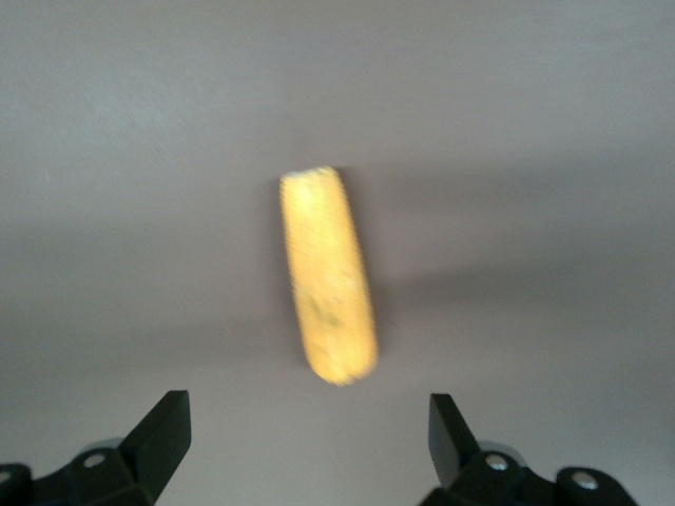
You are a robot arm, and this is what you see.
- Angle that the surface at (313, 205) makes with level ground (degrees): 10°
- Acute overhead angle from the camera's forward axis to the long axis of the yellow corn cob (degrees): 12°
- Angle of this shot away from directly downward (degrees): 16°
